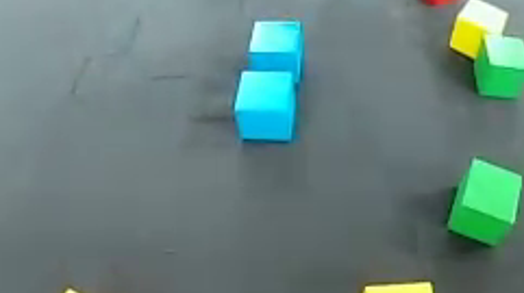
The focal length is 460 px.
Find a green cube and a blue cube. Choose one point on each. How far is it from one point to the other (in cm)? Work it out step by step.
Green cube: pixel (488, 196), depth: about 21.9 cm
Blue cube: pixel (266, 98), depth: about 25.2 cm
Gap in the image plane: about 12.6 cm
Depth gap = 25.2 - 21.9 = 3.3 cm
Distance = sqrt(gap in the image plane^2 + depth gap^2) = sqrt(12.6^2 + 3.3^2) = 13.0 cm
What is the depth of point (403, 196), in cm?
25.3
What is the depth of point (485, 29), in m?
0.28
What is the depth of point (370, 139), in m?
0.27
